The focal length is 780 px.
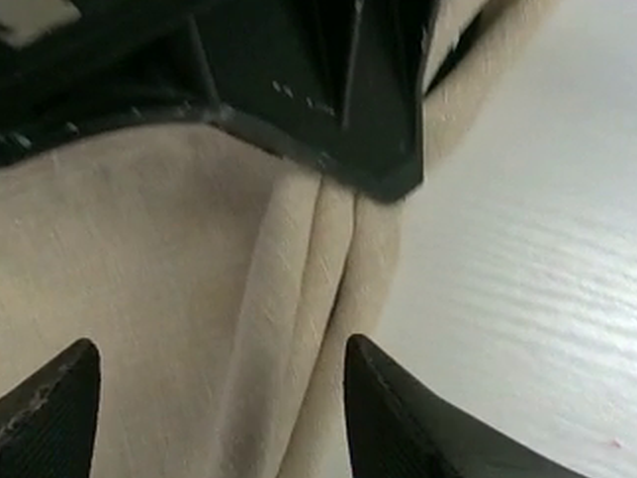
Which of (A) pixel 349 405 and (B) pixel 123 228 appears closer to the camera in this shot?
(A) pixel 349 405

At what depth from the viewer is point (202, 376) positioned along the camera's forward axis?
0.20m

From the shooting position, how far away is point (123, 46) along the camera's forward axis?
4.19 inches

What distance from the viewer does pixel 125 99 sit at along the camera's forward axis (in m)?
0.12

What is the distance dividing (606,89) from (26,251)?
0.16m

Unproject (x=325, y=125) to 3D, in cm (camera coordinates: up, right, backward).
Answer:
(2.3, 0.1, -16.0)

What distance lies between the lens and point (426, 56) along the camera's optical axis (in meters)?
0.17

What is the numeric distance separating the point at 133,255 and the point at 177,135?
0.117 feet

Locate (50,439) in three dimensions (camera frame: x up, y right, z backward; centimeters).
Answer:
(-2.8, -3.8, -10.5)

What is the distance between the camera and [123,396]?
204 millimetres

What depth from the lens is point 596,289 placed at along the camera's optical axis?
0.20 meters

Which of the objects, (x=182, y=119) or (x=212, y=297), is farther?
(x=212, y=297)

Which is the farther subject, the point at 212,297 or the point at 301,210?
the point at 212,297

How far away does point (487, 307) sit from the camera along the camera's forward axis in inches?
7.84

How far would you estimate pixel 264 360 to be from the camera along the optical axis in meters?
0.18

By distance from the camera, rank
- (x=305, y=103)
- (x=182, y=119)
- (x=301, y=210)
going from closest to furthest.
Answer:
(x=182, y=119) < (x=305, y=103) < (x=301, y=210)

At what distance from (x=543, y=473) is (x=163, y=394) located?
13.3 centimetres

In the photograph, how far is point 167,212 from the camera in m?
0.21

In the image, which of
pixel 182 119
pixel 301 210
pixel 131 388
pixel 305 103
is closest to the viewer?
pixel 182 119

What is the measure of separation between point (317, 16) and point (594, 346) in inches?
4.18

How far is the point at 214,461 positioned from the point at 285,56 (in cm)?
10.0

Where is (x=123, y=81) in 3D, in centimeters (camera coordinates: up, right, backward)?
(2.4, -3.0, -11.7)

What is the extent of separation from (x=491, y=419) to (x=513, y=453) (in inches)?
4.03
